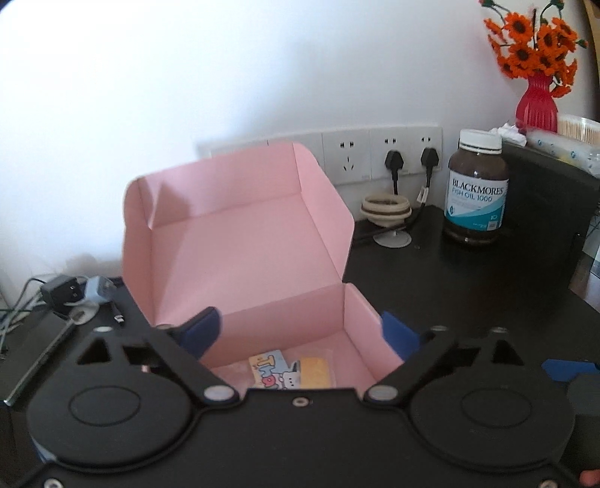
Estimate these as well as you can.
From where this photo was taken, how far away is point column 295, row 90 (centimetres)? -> Its depth is about 38.1 centimetres.
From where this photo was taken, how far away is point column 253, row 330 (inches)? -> Roughly 9.0 inches from the viewpoint.
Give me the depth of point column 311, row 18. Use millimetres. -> About 332 millimetres.
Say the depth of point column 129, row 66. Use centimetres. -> Roughly 28.9 centimetres from the viewpoint.
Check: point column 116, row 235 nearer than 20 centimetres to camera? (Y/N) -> N.
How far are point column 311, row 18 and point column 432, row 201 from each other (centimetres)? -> ~40.9 centimetres
